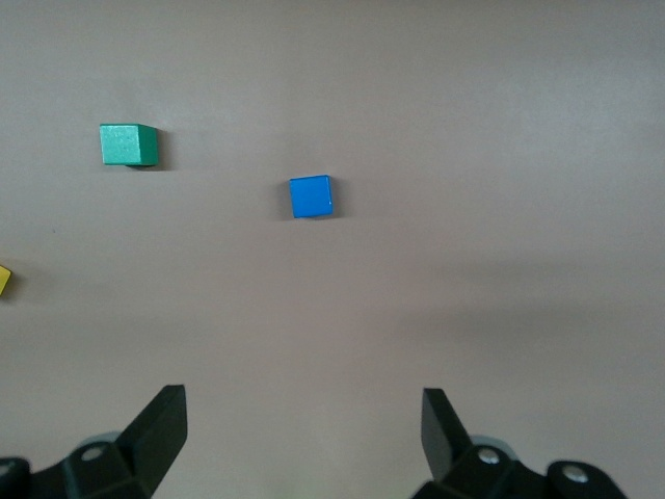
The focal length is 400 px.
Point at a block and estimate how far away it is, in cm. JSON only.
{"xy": [128, 142], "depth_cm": 49.4}
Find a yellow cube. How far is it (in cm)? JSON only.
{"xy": [5, 272], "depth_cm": 56.7}
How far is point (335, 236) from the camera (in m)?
0.565
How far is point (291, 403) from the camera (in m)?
0.610
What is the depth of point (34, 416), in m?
0.617
